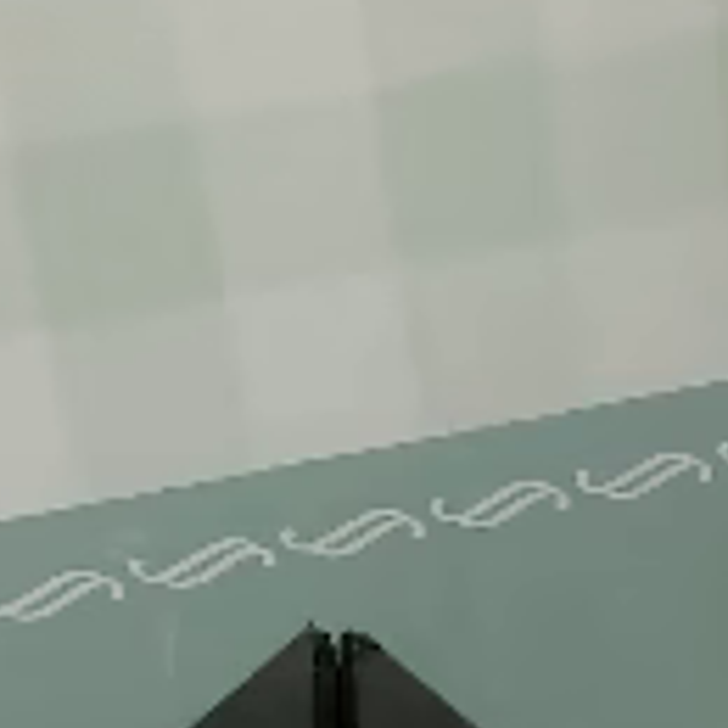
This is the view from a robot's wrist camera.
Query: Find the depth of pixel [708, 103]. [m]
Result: Approximately 0.309 m.
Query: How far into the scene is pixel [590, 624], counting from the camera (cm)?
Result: Approximately 31.6 cm.
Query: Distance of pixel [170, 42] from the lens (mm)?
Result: Approximately 290 mm.
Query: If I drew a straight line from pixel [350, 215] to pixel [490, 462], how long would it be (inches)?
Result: Approximately 2.5 in.
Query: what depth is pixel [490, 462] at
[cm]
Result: Approximately 30.9 cm.
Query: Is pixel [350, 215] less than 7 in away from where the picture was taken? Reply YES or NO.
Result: NO.
